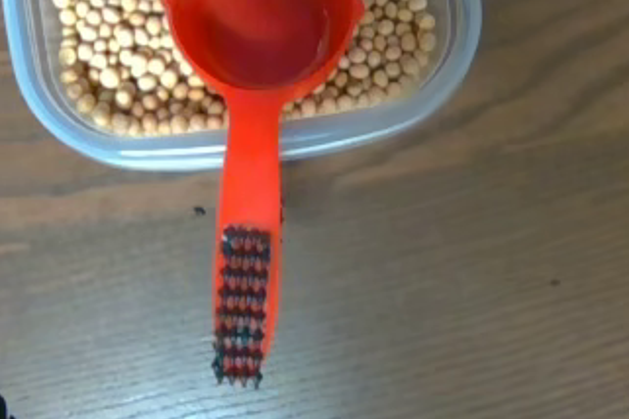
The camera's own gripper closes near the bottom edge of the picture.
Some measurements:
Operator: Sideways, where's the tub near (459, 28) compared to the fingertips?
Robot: Right 53mm
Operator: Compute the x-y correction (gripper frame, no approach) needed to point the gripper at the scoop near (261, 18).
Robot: Left 16mm / up 30mm
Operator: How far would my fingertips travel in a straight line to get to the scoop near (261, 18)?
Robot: Roughly 159mm
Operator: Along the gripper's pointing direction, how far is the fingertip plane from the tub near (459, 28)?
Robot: Roughly 152mm
